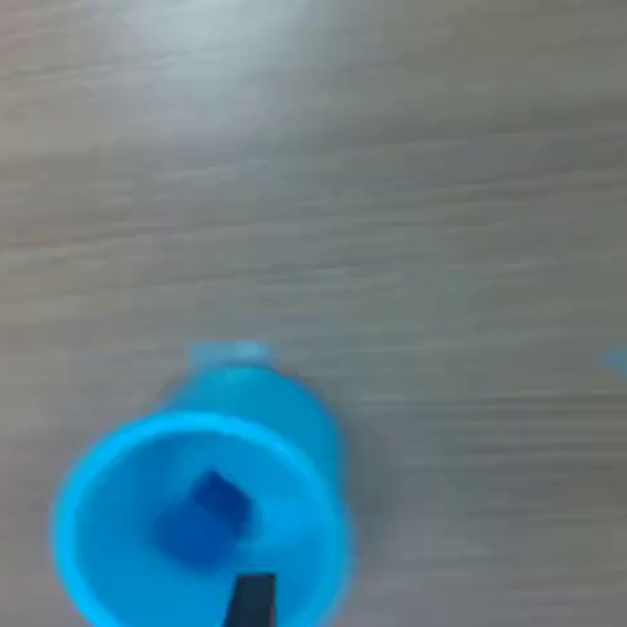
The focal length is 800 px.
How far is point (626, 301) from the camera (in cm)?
30.9
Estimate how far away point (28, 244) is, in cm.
31.9
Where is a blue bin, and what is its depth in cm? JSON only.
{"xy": [243, 425], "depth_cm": 25.6}
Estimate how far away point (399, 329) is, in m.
0.319
